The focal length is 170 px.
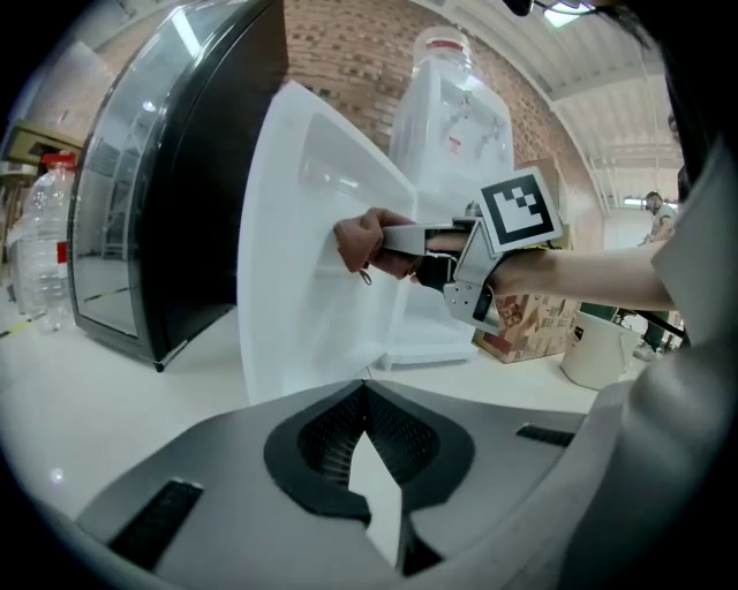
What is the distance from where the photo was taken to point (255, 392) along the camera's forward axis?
0.141 m

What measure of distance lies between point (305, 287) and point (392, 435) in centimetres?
17.7

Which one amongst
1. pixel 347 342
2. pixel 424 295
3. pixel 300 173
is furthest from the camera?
pixel 424 295

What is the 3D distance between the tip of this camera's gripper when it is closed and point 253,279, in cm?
12.0

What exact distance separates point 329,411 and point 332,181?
0.761 feet

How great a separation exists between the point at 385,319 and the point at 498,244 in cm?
27.1

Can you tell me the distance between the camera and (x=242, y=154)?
0.406 m

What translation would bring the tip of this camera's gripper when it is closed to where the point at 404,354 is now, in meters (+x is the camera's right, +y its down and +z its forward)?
(0.071, 0.087, 0.275)

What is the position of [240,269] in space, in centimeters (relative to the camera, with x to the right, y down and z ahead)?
(-10.4, -2.0, 12.0)

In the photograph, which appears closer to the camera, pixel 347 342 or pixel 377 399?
pixel 377 399

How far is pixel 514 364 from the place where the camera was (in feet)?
1.559

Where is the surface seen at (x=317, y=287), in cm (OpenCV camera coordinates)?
(-6.8, -0.8, 22.0)

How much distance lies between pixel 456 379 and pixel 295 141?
0.519m

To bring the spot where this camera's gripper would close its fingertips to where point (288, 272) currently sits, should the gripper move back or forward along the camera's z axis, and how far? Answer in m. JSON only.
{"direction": "forward", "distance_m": 0.069}

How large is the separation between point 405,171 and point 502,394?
599 mm

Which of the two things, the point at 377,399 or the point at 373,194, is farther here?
the point at 373,194

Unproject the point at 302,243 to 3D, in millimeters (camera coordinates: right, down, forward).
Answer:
(-76, -57, 185)

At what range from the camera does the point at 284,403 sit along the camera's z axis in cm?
7.4

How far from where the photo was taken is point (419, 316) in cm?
56.2

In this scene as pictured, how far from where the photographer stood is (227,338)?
0.371 metres

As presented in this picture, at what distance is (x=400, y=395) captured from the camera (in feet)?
0.272

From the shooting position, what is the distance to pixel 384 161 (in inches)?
8.13

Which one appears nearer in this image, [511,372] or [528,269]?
[528,269]

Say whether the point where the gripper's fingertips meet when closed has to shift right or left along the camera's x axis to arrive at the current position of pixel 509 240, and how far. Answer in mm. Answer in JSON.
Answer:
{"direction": "right", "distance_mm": 108}

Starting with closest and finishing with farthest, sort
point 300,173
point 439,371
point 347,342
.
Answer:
point 300,173
point 347,342
point 439,371

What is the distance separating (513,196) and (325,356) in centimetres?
30.6

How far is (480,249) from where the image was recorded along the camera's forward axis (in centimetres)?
14.0
